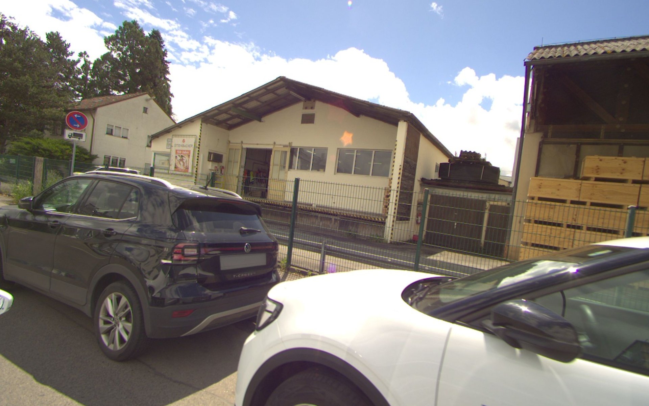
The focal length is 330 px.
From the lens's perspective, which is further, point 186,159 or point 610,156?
point 186,159

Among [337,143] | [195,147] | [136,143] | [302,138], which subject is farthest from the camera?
[136,143]

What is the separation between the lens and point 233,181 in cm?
2062

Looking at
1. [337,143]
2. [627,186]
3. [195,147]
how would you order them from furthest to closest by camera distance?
[195,147], [337,143], [627,186]

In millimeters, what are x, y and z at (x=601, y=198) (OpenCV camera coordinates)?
(8174, -393, 9898)

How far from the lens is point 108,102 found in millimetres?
31482

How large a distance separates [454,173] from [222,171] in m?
13.4

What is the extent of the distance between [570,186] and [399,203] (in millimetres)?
5481

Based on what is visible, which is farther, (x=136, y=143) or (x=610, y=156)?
(x=136, y=143)

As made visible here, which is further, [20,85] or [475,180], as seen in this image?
[20,85]

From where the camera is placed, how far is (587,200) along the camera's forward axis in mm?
10052

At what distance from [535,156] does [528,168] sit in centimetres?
44

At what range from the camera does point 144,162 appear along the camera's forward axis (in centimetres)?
3396

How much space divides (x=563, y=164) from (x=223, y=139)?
684 inches

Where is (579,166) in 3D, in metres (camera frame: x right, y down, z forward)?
(8.23, -1.42, 10.84)

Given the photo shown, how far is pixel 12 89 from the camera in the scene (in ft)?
89.0

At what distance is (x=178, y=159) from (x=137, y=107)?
1726cm

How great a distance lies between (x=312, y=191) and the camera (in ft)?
57.7

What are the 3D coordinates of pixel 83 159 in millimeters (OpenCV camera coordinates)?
(-20163, -4182, 27732)

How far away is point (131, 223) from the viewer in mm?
3052

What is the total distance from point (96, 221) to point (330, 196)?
14.0 metres

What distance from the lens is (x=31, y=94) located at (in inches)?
1090

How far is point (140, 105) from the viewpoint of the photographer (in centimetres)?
3295
